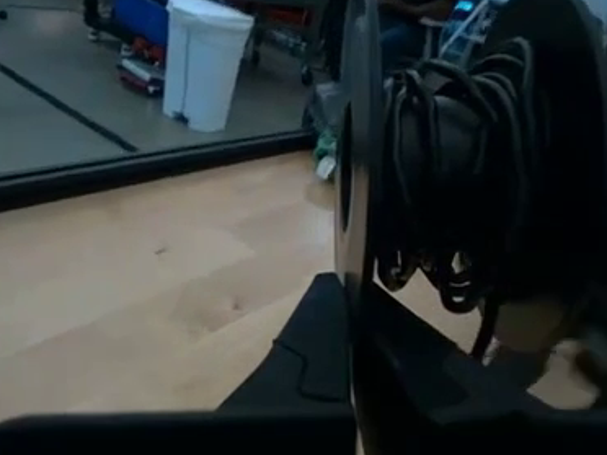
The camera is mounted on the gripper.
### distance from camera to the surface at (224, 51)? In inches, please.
Roughly 106.6 inches.

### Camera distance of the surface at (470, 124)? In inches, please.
Roughly 4.1 inches.

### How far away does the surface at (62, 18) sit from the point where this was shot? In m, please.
Roughly 4.479 meters.

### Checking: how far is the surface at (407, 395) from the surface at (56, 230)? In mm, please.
Roughly 326 millimeters.

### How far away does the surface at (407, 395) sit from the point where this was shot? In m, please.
Roughly 0.067 meters.

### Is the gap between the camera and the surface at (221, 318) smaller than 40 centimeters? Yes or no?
Yes.

